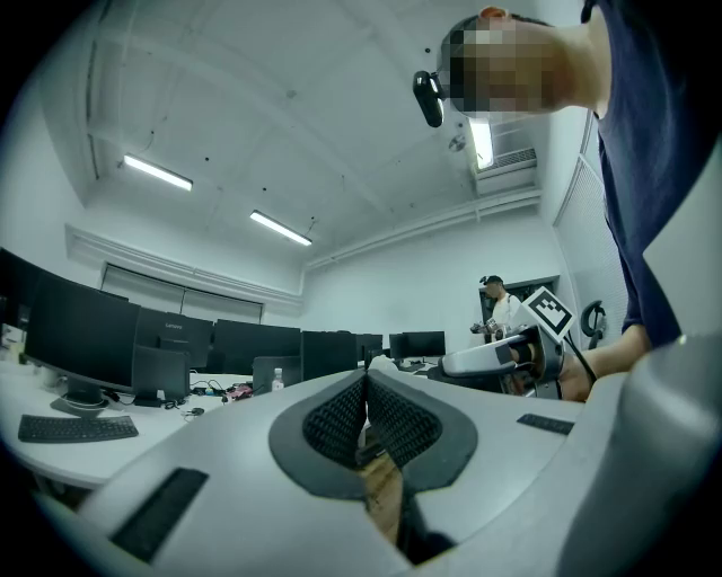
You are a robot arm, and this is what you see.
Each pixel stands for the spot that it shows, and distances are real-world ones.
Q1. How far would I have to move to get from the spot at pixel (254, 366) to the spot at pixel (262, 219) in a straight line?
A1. I get 233.4 centimeters.

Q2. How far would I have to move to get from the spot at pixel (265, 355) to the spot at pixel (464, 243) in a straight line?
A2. I get 286.6 centimeters.

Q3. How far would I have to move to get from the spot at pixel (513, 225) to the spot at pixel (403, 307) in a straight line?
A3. I get 214.9 centimeters.

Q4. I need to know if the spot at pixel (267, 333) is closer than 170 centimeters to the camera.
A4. yes

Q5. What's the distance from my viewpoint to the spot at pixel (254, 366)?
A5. The camera is 85.0 centimeters from the spot at pixel (254, 366).

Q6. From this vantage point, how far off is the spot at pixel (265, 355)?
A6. I'd say 107.0 centimeters.

